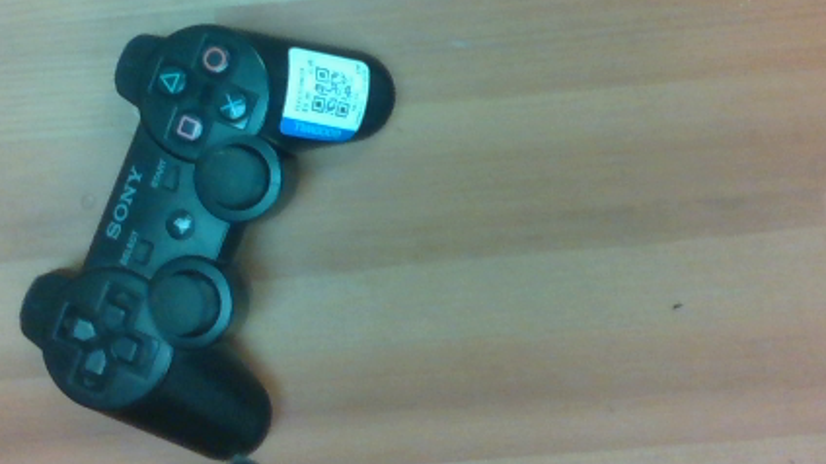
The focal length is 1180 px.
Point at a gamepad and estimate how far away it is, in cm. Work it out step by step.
Location: (131, 328)
Endpoints: (124, 419), (272, 38)
Size in pixels = √((272 − 124)² + (419 − 38)²) = 409 px
True size ≈ 13.9 cm
Distance from the camera = focal length × true size / size in pixels = 1180 × 13.9 / 409 = 40.1 cm
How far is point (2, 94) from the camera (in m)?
0.45
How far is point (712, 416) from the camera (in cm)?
43.2
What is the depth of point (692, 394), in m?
0.43
